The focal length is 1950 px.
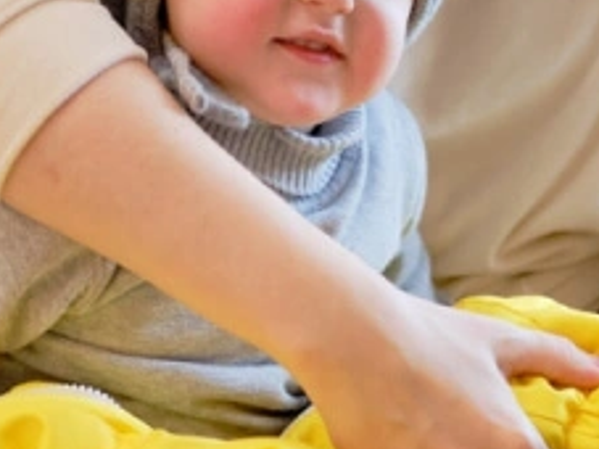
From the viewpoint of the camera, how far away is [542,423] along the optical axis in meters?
0.91

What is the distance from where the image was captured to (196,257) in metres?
0.90

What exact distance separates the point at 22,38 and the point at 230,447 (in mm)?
221

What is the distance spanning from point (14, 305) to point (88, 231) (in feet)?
0.27

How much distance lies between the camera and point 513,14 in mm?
1292

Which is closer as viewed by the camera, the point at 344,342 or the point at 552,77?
the point at 344,342

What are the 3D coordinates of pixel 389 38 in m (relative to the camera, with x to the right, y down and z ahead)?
(0.05, -0.10, 1.02)

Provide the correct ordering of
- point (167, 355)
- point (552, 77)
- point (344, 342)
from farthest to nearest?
point (552, 77), point (167, 355), point (344, 342)

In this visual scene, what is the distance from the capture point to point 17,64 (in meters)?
0.93

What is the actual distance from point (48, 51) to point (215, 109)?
0.10 metres

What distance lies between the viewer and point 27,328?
1013 millimetres

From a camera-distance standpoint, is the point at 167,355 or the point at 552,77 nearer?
the point at 167,355

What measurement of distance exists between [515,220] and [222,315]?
1.39ft

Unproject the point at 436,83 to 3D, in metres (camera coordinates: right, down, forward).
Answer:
(0.09, -0.09, 1.29)

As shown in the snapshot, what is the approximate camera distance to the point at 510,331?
94 centimetres

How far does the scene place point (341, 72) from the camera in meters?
1.02

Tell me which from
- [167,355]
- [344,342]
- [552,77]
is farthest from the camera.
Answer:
[552,77]

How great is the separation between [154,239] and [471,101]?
16.9 inches

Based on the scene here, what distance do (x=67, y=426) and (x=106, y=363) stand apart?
0.41 ft

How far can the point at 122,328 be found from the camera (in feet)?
3.39

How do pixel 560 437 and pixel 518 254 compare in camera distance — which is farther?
pixel 518 254

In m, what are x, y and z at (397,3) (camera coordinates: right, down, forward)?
(0.05, -0.12, 1.02)

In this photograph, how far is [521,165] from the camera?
1298 millimetres
